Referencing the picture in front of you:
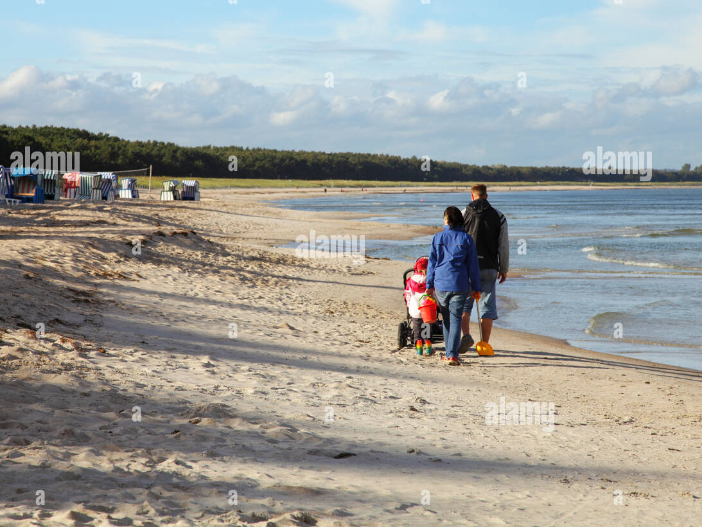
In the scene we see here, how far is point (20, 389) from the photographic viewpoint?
193 inches

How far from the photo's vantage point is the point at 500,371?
777 centimetres

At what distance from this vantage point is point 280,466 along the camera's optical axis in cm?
415

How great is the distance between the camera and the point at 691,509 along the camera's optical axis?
12.9 feet

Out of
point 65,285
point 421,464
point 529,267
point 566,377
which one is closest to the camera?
point 421,464

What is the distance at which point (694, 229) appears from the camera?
129 ft

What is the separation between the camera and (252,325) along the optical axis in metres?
9.19

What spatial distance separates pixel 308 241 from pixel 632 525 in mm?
22521

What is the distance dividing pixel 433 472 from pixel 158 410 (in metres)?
2.16

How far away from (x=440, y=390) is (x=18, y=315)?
4.58m

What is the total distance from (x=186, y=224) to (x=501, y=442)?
24211 mm

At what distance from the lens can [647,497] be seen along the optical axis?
4105mm

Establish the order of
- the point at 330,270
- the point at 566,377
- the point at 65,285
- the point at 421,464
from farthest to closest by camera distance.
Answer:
the point at 330,270 → the point at 65,285 → the point at 566,377 → the point at 421,464

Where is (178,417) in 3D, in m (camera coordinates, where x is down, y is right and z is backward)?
(1.16, -1.31, -4.88)

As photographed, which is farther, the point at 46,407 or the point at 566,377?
the point at 566,377

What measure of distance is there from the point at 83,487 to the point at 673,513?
133 inches

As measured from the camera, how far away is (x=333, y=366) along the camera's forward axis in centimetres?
732

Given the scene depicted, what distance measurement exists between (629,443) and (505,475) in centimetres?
153

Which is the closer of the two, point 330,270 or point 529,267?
point 330,270

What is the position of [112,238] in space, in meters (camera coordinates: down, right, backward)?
(-0.57, -5.33, -14.49)

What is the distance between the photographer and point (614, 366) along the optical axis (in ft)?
27.5

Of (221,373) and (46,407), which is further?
(221,373)

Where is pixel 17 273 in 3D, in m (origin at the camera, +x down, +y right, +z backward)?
(0.14, -4.64, -8.96)
